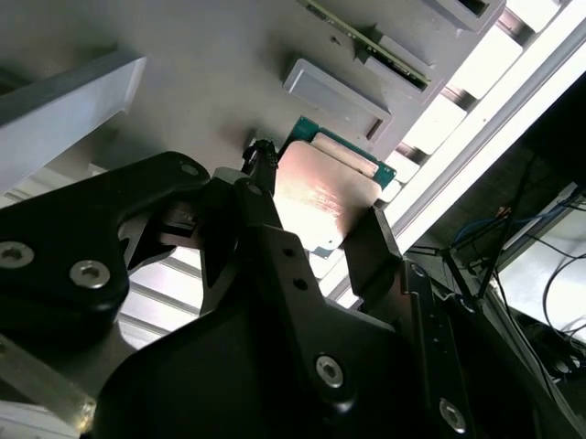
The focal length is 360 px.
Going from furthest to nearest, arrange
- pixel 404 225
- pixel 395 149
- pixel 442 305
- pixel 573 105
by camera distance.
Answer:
pixel 573 105 → pixel 404 225 → pixel 395 149 → pixel 442 305

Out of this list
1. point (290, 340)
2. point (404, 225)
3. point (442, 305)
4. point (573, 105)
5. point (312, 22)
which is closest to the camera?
point (290, 340)

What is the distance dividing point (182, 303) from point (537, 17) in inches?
11.67

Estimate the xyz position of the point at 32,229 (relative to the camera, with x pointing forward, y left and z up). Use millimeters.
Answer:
(69, 50, -2)

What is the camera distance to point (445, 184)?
0.761 ft

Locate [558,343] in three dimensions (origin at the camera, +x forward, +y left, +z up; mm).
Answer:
(1483, -1102, -525)

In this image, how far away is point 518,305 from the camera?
128.9cm

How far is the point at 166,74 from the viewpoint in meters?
0.19

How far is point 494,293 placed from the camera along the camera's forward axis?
3.609 feet

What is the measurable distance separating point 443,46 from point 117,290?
185mm

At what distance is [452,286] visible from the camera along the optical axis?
1.12m

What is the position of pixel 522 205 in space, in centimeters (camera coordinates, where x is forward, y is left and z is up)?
(114.0, -73.1, 3.6)

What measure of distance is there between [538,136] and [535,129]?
3.1 cm

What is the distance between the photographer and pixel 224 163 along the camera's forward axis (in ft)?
0.72

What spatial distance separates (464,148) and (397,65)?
83 millimetres

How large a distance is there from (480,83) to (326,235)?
0.409 feet

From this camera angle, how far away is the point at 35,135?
0.12 m

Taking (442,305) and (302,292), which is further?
(442,305)

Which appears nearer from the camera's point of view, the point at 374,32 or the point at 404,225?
the point at 374,32

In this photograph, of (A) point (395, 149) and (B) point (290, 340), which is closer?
(B) point (290, 340)

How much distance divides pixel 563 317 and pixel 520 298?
222mm

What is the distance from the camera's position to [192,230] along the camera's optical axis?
109 millimetres

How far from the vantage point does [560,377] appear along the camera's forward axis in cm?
158.6
